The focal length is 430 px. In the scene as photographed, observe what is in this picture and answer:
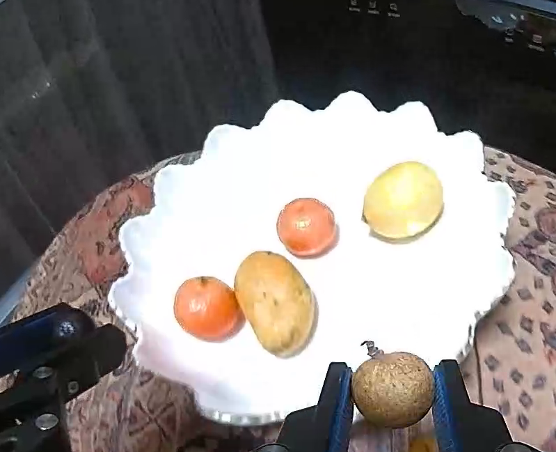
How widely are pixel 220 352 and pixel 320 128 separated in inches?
8.20

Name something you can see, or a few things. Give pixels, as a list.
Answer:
- stem (374,352)

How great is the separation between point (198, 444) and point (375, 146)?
273 millimetres

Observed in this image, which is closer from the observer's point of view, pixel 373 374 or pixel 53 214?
pixel 373 374

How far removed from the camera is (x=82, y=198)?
0.557m

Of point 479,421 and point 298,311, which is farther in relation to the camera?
point 298,311

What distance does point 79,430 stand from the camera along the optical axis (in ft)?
0.955

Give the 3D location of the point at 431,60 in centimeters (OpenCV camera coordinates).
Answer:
(15.8, -18.3, 42.2)

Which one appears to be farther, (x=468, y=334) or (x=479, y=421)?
(x=468, y=334)

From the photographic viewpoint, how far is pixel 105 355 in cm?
16.3

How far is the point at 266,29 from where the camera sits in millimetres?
593

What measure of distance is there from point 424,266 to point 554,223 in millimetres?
122

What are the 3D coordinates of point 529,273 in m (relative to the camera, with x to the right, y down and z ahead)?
(0.183, 0.034, 0.276)

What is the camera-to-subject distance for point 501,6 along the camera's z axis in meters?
0.317

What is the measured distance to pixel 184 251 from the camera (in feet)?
1.148

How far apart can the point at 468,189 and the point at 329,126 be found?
140 millimetres

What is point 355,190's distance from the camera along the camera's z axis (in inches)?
14.21

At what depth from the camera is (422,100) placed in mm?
470
